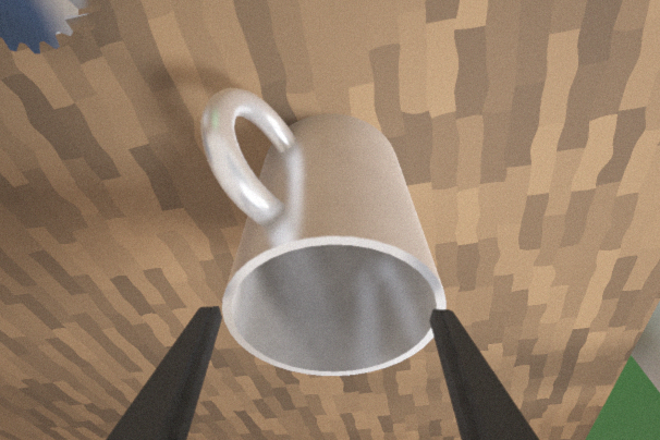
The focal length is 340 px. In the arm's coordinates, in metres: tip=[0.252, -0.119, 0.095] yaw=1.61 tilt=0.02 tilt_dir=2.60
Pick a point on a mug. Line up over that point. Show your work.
Mug: pixel (321, 205)
Spot straight below the gripper: (326, 167)
Gap right in the picture ≈ -0.002 m
Gap up in the picture ≈ 0.028 m (measured in the arm's xy plane; from this camera angle, the point appears below the landing spot)
Picture right, in the arm's axes = (cos(yaw), sin(yaw)) = (cos(1.61), sin(1.61)) = (-0.039, 0.999)
Picture up, in the arm's axes = (-sin(yaw), cos(yaw)) = (-0.999, -0.039)
Move = gap right × picture right + gap up × picture up = -0.002 × (-0.039, 0.999) + 0.028 × (-0.999, -0.039) = (-0.028, -0.003) m
New position = tip + move = (0.252, -0.119) + (-0.028, -0.003) = (0.224, -0.122) m
Length of the move = √((-0.028)² + (-0.003)²) = 0.028 m
Lined up before moving (within 0.02 m)? 0.028 ≥ 0.02, so no
